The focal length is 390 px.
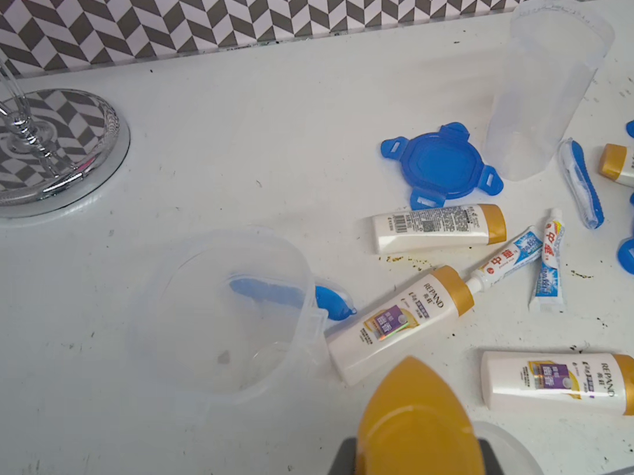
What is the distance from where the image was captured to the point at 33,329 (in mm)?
364

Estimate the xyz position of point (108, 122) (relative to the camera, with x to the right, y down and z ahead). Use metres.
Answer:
(-0.206, -0.111, 0.454)

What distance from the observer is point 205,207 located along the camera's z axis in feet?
1.340

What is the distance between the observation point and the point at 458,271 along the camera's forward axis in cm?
33.6

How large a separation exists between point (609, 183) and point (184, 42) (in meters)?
0.540

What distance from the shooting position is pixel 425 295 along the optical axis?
0.999 feet

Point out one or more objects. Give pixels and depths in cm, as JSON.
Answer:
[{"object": "gold-capped bottle", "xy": [411, 400], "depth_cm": 7.9}]

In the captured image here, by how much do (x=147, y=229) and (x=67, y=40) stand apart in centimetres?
28.4

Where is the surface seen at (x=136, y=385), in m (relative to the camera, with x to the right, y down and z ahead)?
(-0.129, 0.104, 0.327)

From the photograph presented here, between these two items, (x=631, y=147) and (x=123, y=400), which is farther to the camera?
(x=631, y=147)

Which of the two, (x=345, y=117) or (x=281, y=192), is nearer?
(x=281, y=192)

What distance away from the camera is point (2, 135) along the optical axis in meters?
0.457

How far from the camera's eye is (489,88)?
0.457m

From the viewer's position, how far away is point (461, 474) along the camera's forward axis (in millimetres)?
68

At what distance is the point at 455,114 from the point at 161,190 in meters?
0.327

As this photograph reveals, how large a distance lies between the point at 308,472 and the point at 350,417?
0.141 feet

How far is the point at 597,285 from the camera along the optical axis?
0.311 metres

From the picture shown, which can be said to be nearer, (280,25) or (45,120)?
(45,120)
